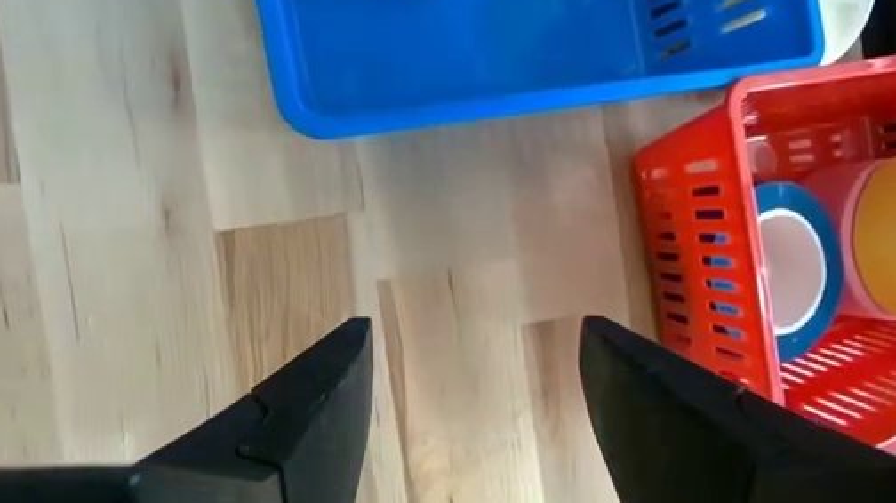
the blue tape roll distance along gripper axis: 8.0 centimeters.
finger alignment to the blue basket near (527, 27): Right 2.1 centimeters and up 5.5 centimeters.
fingertips to the red basket near (704, 224): 9.6 centimeters.
the blue tape roll lateral offset from jaws: Right 11.1 centimeters.
